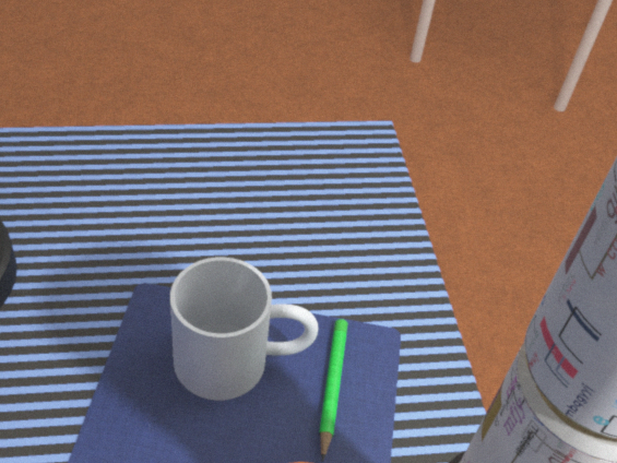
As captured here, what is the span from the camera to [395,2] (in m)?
2.230

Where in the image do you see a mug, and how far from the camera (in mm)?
[227, 309], 616 mm

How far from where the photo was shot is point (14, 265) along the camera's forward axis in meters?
0.638

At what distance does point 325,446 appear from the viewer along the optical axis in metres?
0.562

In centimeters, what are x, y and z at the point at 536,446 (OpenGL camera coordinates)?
(8.8, -8.3, -30.7)

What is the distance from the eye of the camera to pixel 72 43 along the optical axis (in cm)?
196.0

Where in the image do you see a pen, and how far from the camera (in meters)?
[332,386], 0.594 meters

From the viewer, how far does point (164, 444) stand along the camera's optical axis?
558mm

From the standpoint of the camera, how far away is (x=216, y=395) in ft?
1.910

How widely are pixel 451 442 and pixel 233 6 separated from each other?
1765 millimetres

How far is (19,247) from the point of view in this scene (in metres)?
0.669

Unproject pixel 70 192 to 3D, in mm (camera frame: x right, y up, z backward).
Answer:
(-220, 36, -719)

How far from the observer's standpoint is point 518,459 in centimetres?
32.1
